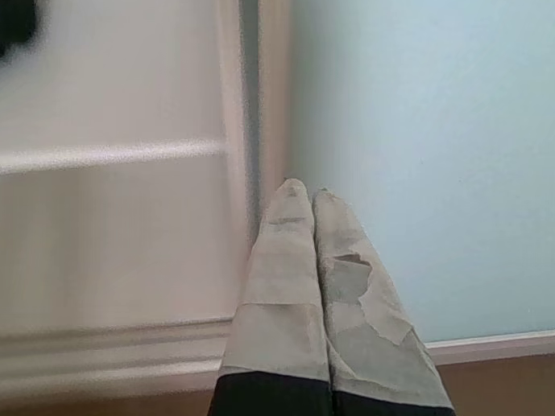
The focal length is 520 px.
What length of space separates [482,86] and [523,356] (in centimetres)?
72.8

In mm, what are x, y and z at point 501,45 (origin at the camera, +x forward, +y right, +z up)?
(481, 201, 146)

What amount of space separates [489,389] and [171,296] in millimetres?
631

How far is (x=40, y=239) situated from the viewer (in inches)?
39.79

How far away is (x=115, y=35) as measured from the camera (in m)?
0.685

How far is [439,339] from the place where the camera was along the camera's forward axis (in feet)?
2.974

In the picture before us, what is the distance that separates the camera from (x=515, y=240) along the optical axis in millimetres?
720

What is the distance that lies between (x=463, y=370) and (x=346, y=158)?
653mm

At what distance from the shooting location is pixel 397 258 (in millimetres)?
695

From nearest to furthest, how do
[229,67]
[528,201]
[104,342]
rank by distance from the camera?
1. [229,67]
2. [528,201]
3. [104,342]

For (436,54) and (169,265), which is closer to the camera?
(436,54)

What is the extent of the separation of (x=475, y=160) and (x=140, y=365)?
2.108 feet

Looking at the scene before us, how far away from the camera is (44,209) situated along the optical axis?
3.449ft

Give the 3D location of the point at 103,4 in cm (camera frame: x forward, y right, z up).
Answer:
(72.9, -24.5, 28.5)

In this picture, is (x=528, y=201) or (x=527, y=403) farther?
(x=527, y=403)

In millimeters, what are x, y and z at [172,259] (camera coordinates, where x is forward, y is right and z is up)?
(1002, -206, -101)

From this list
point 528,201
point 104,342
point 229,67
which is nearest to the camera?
point 229,67

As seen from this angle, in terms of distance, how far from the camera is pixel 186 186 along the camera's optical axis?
1.102 metres

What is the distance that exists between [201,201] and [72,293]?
1.023 ft

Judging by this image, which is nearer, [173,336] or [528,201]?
[528,201]

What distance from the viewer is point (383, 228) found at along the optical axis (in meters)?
0.642

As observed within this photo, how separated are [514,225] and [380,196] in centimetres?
21.4

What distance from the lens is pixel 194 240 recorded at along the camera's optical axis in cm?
102.5
